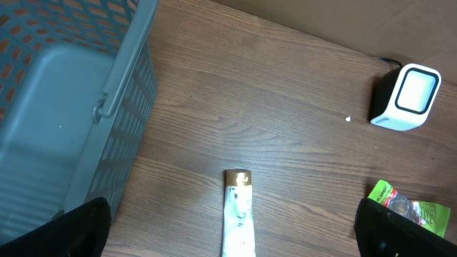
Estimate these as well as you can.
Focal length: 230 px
how much distance between gripper fingers and the gold cap located at (237, 177)
~0.340 m

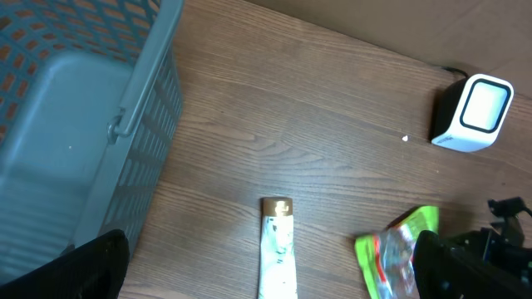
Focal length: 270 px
how much distance between gripper fingers and the gold cap located at (276, 206)
~0.339 m

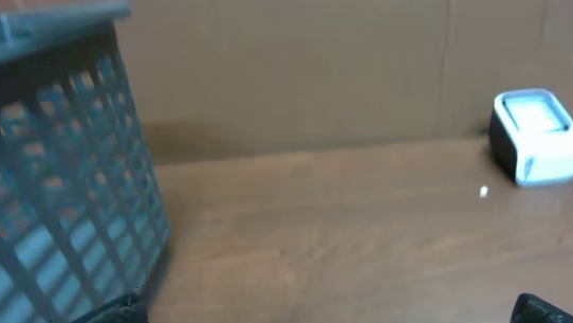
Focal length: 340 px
how much distance between gripper fingers and the grey basket located at (76, 231)
~0.233 m

